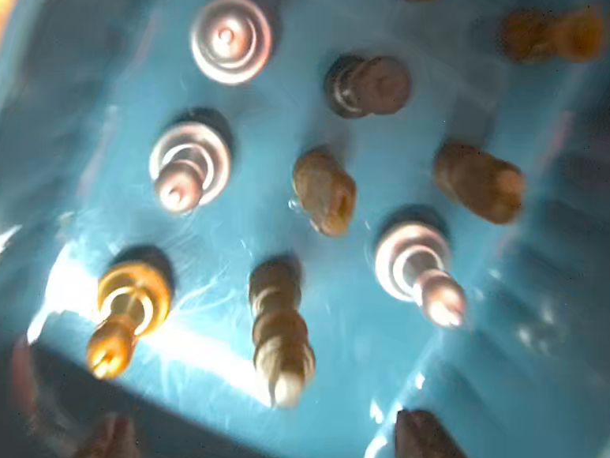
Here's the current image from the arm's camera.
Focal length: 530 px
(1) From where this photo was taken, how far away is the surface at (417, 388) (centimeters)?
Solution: 20.7 centimeters
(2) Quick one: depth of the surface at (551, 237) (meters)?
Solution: 0.178 meters
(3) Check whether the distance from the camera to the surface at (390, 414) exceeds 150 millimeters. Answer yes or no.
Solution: yes
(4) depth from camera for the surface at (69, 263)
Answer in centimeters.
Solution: 18.1 centimeters
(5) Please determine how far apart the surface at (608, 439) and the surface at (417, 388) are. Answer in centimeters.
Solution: 7.2 centimeters
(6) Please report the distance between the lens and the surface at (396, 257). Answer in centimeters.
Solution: 18.2 centimeters
